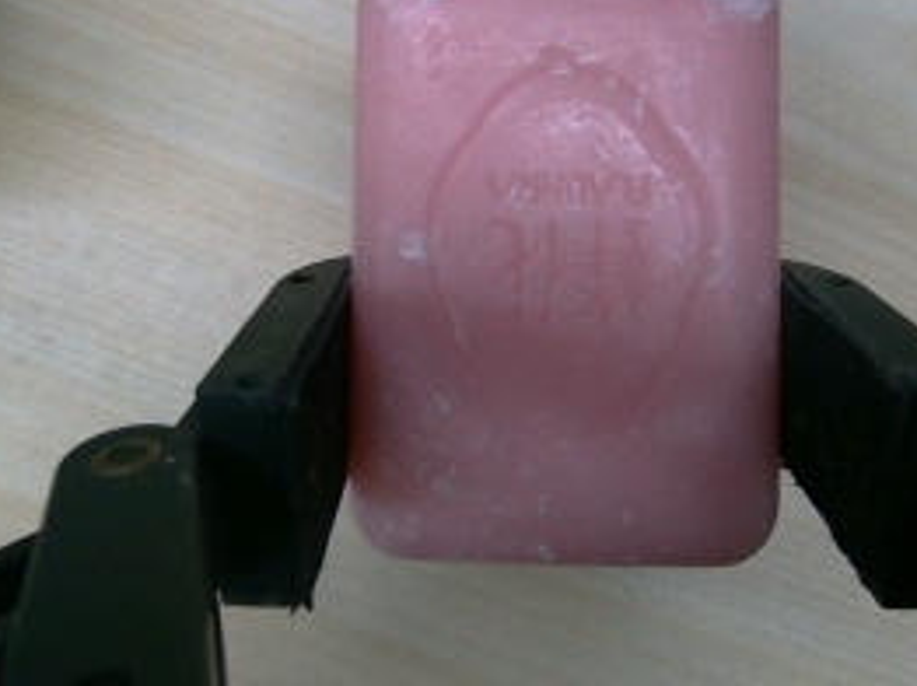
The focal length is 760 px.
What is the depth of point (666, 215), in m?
0.09
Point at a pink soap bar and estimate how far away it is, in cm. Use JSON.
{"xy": [565, 239], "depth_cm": 8.5}
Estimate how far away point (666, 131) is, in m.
0.09
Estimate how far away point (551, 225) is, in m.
0.09
